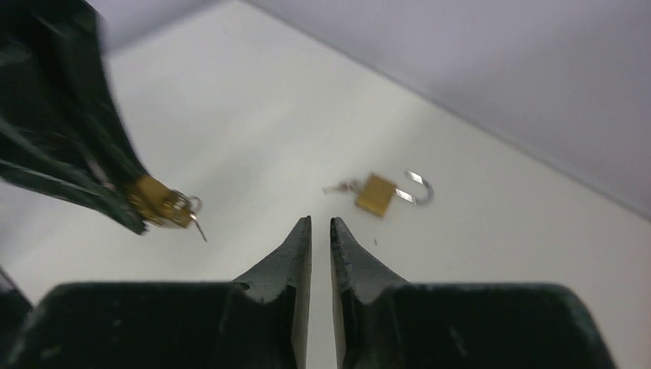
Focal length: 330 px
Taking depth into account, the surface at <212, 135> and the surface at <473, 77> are 19.9 in apart.
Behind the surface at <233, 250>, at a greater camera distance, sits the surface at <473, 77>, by 6.1 in.
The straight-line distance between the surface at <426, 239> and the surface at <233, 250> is 11.6 in.
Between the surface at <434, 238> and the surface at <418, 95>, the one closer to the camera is the surface at <434, 238>.
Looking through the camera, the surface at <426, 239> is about 20.5 in away.
